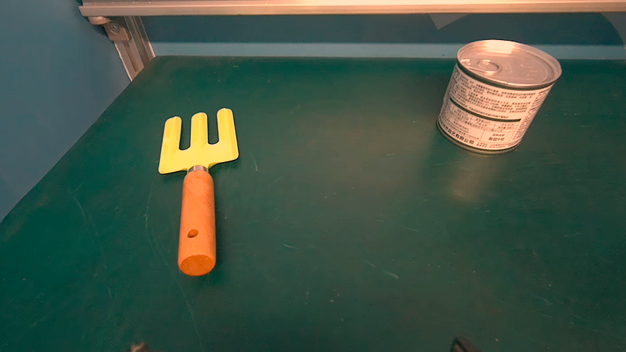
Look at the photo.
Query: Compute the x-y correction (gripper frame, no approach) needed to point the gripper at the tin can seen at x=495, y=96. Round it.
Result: Right by 0.15 metres / up by 0.03 metres.
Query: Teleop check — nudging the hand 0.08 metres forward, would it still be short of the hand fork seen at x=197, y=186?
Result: Yes.
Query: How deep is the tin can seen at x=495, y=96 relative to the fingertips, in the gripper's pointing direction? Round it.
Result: 0.16 metres.
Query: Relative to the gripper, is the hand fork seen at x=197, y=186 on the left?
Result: Yes.
